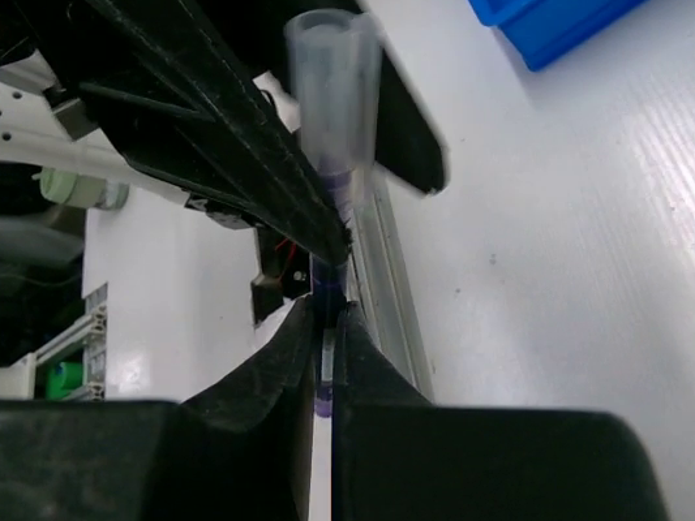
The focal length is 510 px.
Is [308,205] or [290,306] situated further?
[290,306]

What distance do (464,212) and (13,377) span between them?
90.9cm

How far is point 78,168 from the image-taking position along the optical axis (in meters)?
0.433

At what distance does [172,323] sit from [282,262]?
23.8cm

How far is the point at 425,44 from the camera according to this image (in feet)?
1.699

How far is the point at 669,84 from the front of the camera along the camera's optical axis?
358 mm

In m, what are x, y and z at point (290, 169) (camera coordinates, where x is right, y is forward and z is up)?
(-0.011, 0.098, 0.017)

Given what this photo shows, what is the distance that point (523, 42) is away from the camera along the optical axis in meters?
0.393

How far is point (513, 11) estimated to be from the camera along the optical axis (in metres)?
0.359

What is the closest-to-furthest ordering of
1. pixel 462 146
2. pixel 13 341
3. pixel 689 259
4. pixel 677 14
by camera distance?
pixel 689 259, pixel 677 14, pixel 462 146, pixel 13 341

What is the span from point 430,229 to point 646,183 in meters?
0.177

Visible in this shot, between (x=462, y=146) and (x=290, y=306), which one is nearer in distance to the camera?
(x=462, y=146)

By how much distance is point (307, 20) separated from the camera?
3.66 inches

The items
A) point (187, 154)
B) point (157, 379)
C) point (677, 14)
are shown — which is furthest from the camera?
point (157, 379)

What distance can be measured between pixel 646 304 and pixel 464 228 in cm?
15.4

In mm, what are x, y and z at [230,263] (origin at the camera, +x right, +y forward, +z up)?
(-150, 656, -4)

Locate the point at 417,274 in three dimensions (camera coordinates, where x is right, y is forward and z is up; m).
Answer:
(0.064, 0.467, -0.012)

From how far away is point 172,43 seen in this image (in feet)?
0.302

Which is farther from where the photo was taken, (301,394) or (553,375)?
(553,375)

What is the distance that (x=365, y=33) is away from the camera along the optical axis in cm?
9.0

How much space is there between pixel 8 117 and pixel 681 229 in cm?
50.0

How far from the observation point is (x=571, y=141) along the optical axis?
397 mm

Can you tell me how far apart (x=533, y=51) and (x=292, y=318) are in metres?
0.369
